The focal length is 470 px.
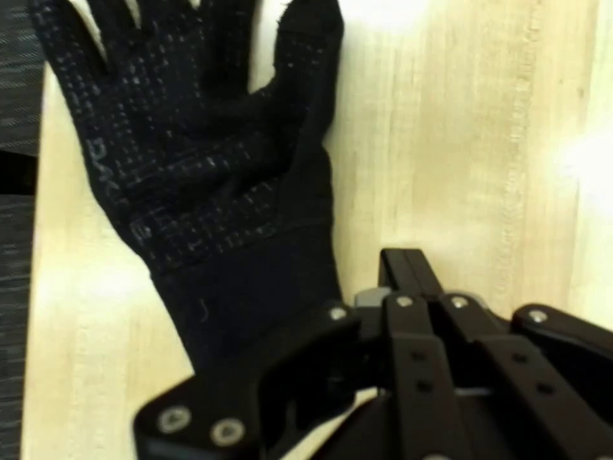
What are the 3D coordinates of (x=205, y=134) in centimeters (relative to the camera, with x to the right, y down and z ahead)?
(-4.5, -4.3, 21.1)

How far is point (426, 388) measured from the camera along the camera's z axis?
0.086 meters

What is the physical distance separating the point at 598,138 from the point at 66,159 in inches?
10.01

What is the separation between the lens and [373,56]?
220 millimetres

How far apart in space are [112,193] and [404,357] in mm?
163

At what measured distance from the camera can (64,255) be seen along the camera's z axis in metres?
0.233

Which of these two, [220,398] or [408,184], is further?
[408,184]

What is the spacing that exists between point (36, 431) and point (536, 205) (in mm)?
268

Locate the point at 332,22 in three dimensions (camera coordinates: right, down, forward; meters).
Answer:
(0.012, -0.094, 0.212)

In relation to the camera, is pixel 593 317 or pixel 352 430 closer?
pixel 352 430

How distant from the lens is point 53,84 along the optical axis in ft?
0.760

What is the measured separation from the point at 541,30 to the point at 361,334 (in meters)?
0.180

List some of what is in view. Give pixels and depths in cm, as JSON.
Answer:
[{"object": "flat black glove", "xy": [198, 159], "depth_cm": 21.0}, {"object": "wood counter", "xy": [474, 159], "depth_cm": 21.9}]

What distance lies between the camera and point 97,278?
0.232m

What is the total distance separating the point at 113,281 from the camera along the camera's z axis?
0.761 ft

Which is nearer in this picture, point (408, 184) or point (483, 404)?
point (483, 404)

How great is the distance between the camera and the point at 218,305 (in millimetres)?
208

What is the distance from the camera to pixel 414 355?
9.5cm
